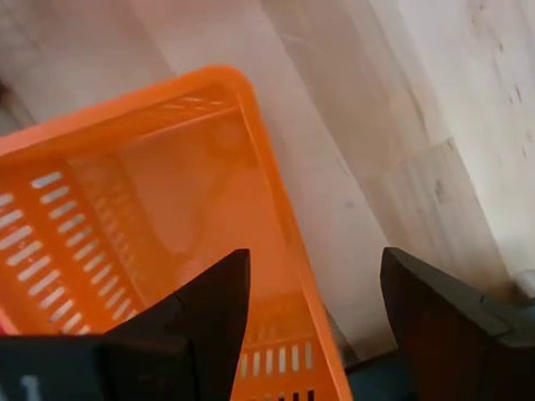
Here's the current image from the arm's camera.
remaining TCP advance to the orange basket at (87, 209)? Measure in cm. 5.9 centimeters
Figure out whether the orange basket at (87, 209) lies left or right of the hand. Left
